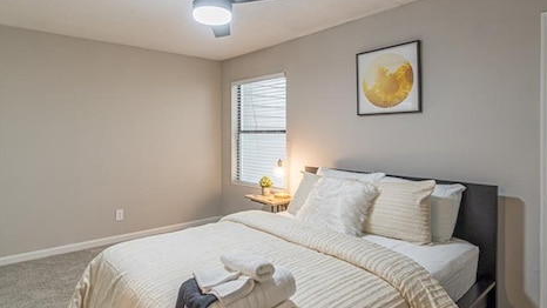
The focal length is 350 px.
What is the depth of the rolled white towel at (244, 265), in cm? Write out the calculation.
Edge pixels: (221, 255), (273, 274)
Physical size ≈ 22.3 cm
Apparent size = sqrt((273 - 221)^2 + (274 - 255)^2) = 55 px
Distance from the camera = focal length * physical size / apparent size = 350 * 22.3 / 55 = 141.9 cm
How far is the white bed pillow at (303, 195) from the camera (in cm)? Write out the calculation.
Edge pixels: (313, 173), (288, 213)
Physical size ≈ 41.3 cm
Apparent size = sqrt((313 - 288)^2 + (213 - 173)^2) = 47 px
Distance from the camera = focal length * physical size / apparent size = 350 * 41.3 / 47 = 307.6 cm
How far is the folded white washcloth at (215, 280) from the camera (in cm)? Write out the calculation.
Edge pixels: (200, 290), (238, 273)
Physical size ≈ 16.7 cm
Apparent size = sqrt((238 - 200)^2 + (290 - 273)^2) = 42 px
Distance from the camera = focal length * physical size / apparent size = 350 * 16.7 / 42 = 139.2 cm
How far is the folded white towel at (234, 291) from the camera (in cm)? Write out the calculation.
Edge pixels: (215, 296), (254, 280)
Physical size ≈ 16.1 cm
Apparent size = sqrt((254 - 215)^2 + (296 - 280)^2) = 42 px
Distance from the camera = focal length * physical size / apparent size = 350 * 16.1 / 42 = 134.2 cm
